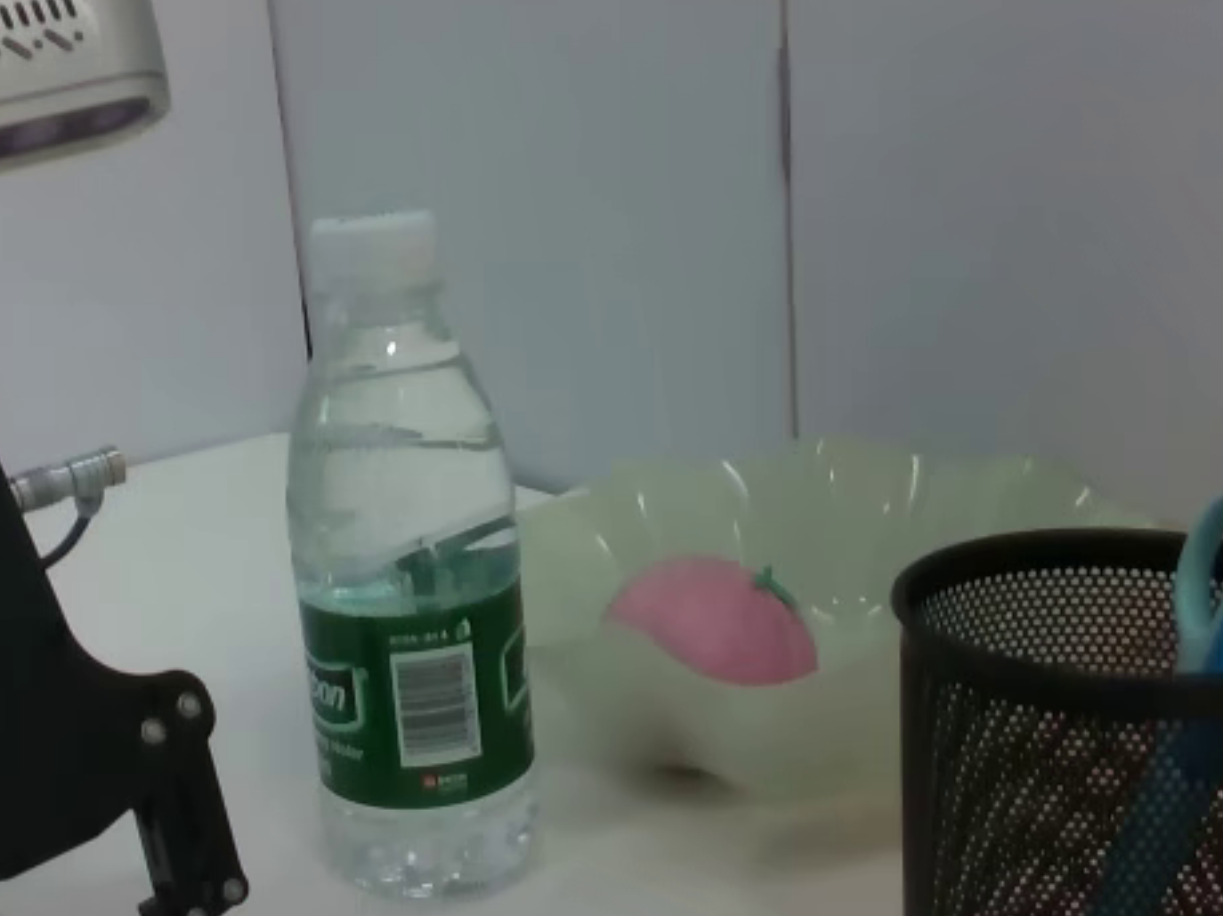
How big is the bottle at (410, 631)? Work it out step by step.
Real span ≈ 17.9 cm
Endpoints: (380, 218), (430, 894)
Span in pixels = √((430 − 380)² + (894 − 218)²) = 678 px
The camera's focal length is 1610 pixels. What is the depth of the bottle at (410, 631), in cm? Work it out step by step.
Depth = focal length × real span ÷ span in pixels = 1610 × 17.9 ÷ 678 = 42.5 cm
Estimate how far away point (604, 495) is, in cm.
59.8
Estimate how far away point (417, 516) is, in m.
0.400
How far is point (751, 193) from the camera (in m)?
0.640
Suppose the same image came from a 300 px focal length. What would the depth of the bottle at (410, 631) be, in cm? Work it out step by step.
Depth = focal length × real span ÷ span in pixels = 300 × 17.9 ÷ 678 = 7.9 cm
